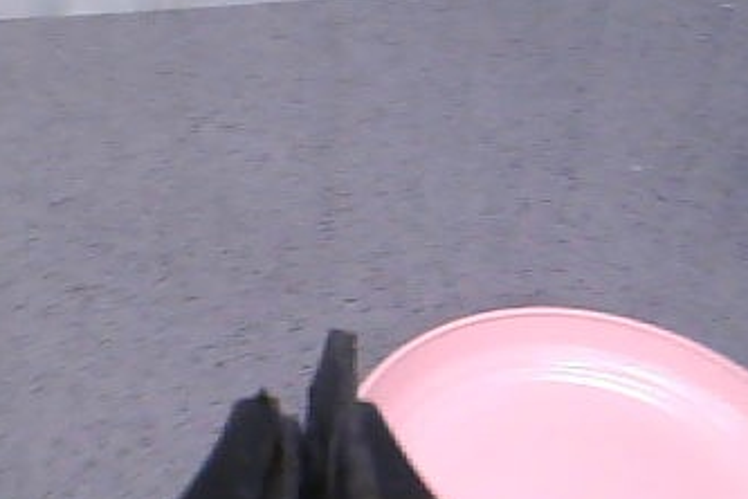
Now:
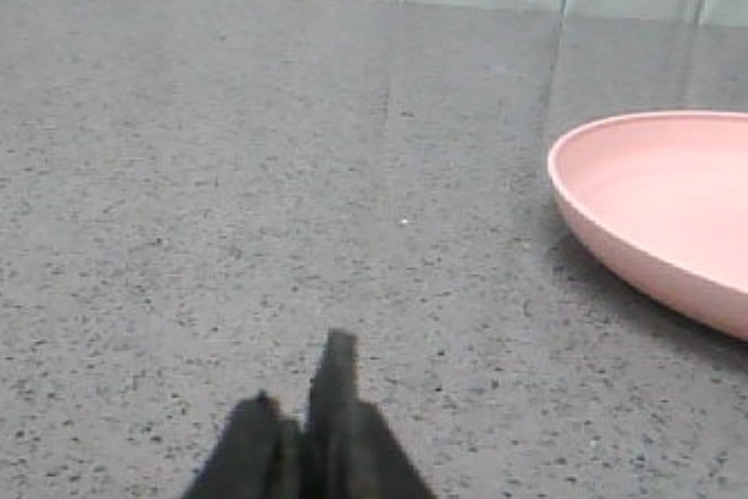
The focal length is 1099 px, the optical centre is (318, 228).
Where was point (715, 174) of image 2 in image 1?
[482, 380]
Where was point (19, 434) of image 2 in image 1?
out of view
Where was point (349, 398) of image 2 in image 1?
on the gripper
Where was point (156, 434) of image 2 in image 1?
out of view
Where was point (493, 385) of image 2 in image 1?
out of view
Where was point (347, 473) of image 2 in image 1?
on the gripper
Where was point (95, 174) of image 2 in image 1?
out of view
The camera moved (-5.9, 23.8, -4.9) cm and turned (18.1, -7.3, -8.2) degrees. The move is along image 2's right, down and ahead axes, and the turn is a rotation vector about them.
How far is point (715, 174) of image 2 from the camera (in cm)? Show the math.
Same point in image 1: (482, 380)
Lens distortion: small
Corrected for the turn = (482, 380) rotated by (-18.1, 7.3, 8.2) degrees = (601, 810)
Parallax in y = 810 - 174 = 636 px
Pixels from centre = 810 - 228 = 582 px
Depth = (focal length * move down - pixels from centre * move ahead) / parallax = (1099 * 23.8 - 582 * (-4.9)) / 636 = (26156.2 - (-2851.8)) / 636 = 29008 / 636 = 45.6 cm
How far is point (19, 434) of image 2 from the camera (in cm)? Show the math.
Same point in image 1: out of view, so can't triangulate
Depth ~ 26.8 cm
